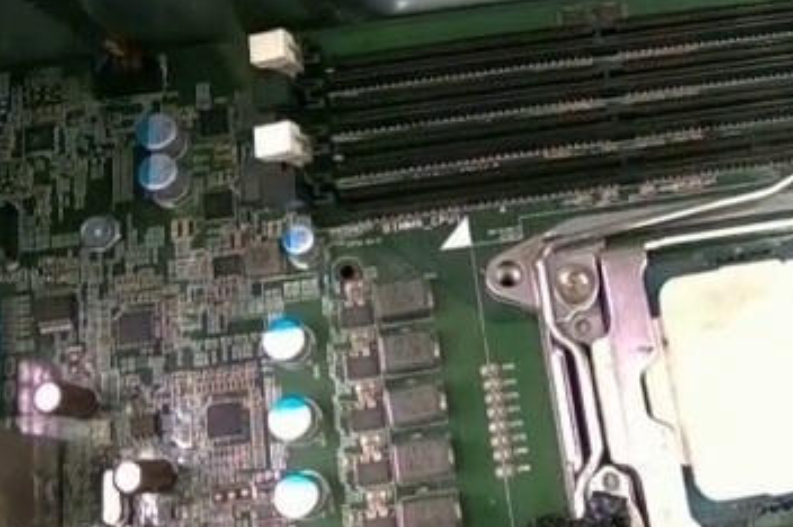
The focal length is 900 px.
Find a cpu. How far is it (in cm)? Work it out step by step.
Position in the image: (773, 370)
Edge pixels: (754, 262), (790, 494)
Span in pixels = √((790 − 754)² + (494 − 262)²) = 235 px
Actual span ≈ 4.4 cm
Distance = focal length × actual span / span in pixels = 900 × 4.4 / 235 = 16.9 cm
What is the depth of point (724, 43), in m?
0.200
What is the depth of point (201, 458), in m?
0.172
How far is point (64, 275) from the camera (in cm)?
18.3
